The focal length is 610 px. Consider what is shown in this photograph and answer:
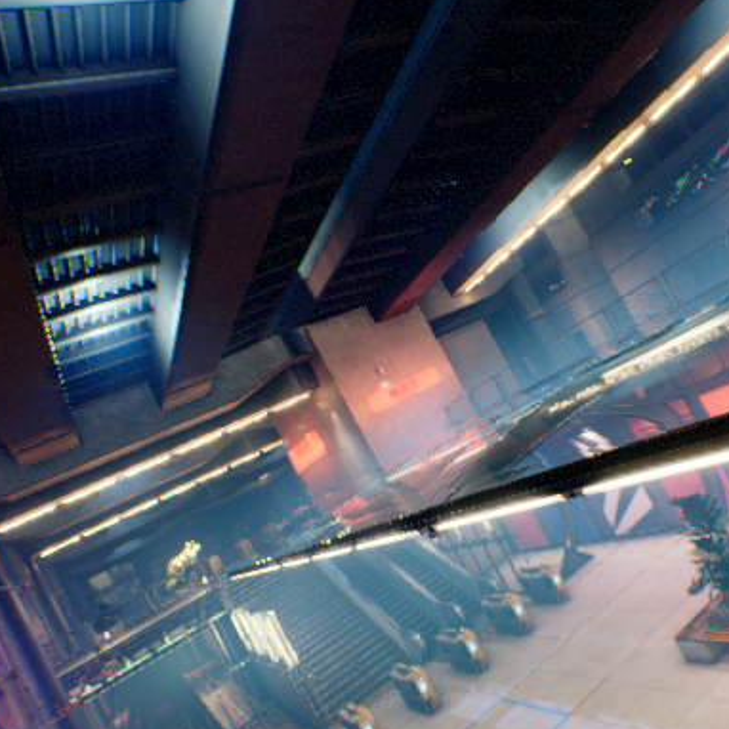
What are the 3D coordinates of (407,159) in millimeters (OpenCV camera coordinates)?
(1489, -6413, 19738)

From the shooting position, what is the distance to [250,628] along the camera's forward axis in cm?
2435

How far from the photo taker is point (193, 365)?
23710 mm

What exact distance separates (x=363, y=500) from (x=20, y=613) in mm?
18569

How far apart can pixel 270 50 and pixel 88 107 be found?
3779 mm

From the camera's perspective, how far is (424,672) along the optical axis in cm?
1781

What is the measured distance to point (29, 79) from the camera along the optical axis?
10.8m

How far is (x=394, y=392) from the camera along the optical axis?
31.2 meters

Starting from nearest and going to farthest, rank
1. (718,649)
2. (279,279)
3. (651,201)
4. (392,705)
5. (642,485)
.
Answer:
(718,649)
(392,705)
(642,485)
(279,279)
(651,201)

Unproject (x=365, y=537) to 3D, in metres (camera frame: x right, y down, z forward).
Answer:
(0.05, 2.10, 7.29)

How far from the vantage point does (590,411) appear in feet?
54.1

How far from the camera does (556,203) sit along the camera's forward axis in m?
27.2

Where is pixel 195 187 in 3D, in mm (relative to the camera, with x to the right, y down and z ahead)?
(-3355, -3562, 13310)

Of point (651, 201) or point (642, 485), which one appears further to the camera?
point (651, 201)

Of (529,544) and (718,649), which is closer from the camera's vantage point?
(718,649)

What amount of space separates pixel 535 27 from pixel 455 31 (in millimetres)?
2072

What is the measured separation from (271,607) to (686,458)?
27208 mm

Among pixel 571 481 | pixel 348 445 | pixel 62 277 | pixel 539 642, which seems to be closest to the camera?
pixel 571 481

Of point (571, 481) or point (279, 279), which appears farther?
point (279, 279)

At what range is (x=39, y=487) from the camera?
1019 inches

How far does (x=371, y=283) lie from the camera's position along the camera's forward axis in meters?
30.4

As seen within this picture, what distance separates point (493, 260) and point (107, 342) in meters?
18.8

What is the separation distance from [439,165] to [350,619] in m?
18.6
